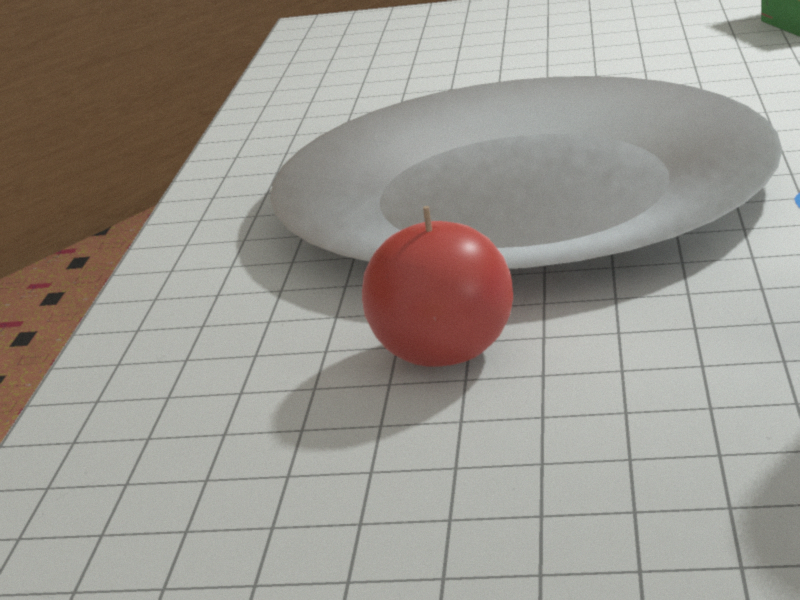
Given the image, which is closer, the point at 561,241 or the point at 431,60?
the point at 561,241

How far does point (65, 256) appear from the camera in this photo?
2.77 meters

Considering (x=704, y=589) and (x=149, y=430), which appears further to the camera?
(x=149, y=430)

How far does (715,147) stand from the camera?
0.70 meters

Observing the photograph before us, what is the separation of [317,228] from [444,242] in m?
0.14

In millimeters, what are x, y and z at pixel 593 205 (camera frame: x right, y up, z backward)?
(96, 47, -670)

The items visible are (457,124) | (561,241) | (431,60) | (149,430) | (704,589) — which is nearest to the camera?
(704,589)

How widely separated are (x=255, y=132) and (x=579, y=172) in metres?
0.23

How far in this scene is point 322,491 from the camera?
484mm

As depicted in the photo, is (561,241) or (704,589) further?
(561,241)

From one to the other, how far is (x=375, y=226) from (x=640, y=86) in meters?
0.20

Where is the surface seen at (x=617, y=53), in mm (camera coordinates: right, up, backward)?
(145, 165, -898)

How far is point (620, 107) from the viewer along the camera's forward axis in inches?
30.23

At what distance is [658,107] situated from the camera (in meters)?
0.76

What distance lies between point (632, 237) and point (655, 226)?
1.8cm

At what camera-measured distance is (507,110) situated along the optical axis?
0.79 metres

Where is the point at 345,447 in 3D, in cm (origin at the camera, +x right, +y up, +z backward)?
(-2.1, -5.6, -50.8)

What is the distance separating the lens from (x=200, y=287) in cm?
65.2

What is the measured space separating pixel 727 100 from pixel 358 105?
0.811 feet

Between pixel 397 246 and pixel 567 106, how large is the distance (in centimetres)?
28.3

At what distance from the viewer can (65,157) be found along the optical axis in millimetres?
2761

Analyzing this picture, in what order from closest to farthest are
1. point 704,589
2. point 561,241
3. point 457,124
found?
point 704,589 < point 561,241 < point 457,124

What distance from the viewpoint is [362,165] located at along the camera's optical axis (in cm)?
74.4
